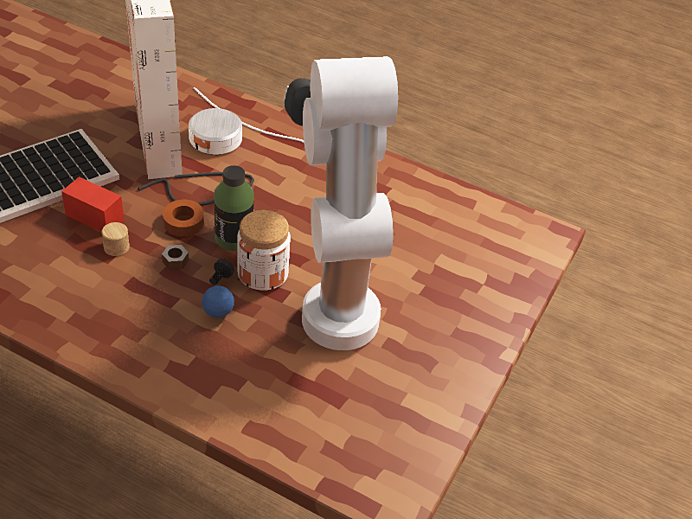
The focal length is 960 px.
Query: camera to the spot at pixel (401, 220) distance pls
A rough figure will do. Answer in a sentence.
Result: From the look of it, the spot at pixel (401, 220) is 5ft from the camera.
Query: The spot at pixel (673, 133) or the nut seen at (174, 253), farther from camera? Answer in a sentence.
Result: In this photo, of the spot at pixel (673, 133) and the nut seen at (174, 253), the more distant one is the spot at pixel (673, 133).
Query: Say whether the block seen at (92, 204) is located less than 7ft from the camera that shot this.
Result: yep
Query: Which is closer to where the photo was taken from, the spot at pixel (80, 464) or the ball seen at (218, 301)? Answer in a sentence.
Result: Of the ball seen at (218, 301) and the spot at pixel (80, 464), the one nearer the lens is the ball seen at (218, 301).
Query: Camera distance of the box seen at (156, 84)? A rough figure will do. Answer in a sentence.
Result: In camera coordinates, the box seen at (156, 84) has a depth of 4ft.
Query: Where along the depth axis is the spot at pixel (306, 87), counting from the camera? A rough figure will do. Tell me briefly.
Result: The spot at pixel (306, 87) sits 4ft from the camera.
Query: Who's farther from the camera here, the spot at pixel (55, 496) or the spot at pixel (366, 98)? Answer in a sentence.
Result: Of the spot at pixel (55, 496) and the spot at pixel (366, 98), the one farther from the camera is the spot at pixel (55, 496).
